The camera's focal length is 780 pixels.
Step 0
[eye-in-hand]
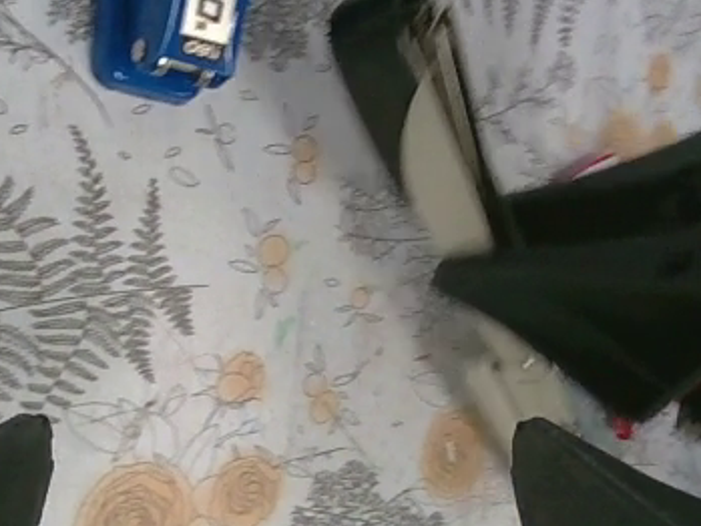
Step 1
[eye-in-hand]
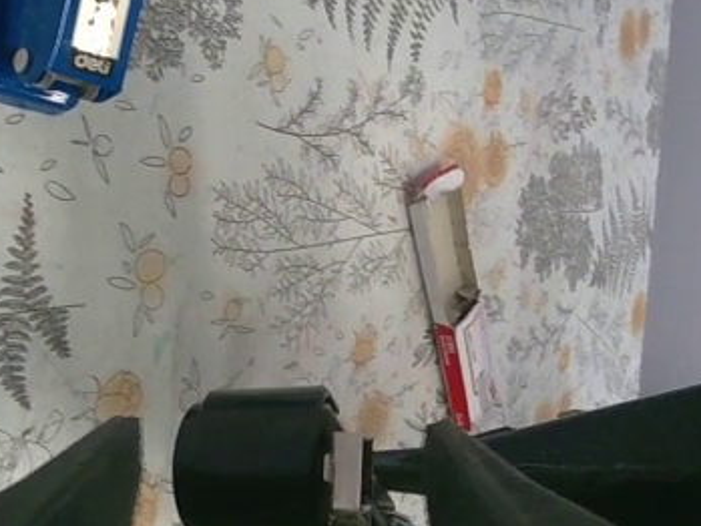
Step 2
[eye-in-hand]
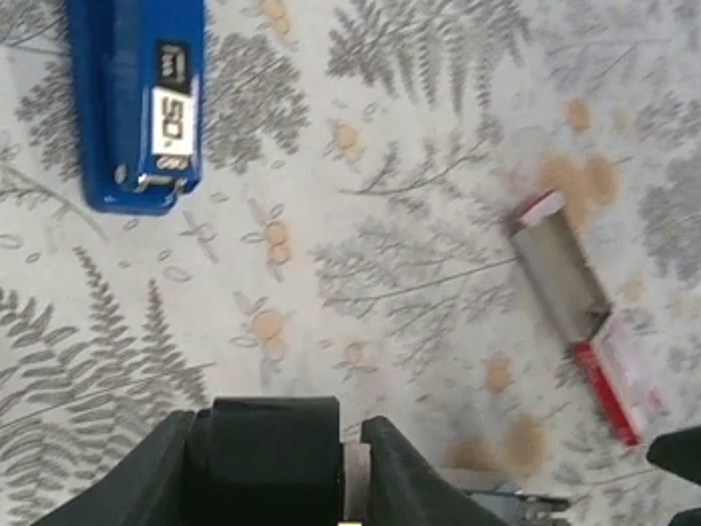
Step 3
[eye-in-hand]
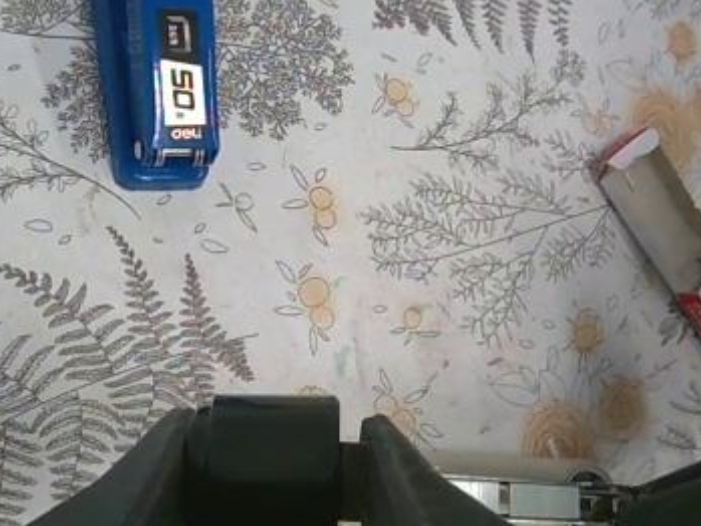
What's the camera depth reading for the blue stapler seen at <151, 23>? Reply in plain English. The camera is 237 mm from the blue stapler seen at <151, 23>.
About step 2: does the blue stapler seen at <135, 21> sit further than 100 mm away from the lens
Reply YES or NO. YES
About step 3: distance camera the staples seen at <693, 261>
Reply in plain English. About 387 mm from the camera.
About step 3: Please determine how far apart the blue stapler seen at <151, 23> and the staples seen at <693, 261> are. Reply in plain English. Straight line: 279 mm.
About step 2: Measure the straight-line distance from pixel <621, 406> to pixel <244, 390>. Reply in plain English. Roughly 227 mm.
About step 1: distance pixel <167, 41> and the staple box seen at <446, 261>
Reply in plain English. I get 203 mm.
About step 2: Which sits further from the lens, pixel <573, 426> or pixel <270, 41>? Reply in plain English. Pixel <573, 426> is farther.
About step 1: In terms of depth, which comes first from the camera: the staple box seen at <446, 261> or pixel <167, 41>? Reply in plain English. Pixel <167, 41>, by the look of it.
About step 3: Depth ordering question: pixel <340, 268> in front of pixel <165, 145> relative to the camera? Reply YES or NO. NO
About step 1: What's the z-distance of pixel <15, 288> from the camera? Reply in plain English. Close to 212 mm.
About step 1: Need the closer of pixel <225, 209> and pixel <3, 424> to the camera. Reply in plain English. Pixel <3, 424>, it seems.
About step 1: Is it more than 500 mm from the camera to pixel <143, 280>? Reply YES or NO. NO
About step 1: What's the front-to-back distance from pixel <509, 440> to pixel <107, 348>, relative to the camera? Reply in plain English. 42 mm.
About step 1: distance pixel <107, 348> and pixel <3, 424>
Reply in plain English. I'd say 41 mm.
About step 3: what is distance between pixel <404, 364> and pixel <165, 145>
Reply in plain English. The distance is about 125 mm.
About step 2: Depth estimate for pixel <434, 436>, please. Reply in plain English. Maybe 341 mm.
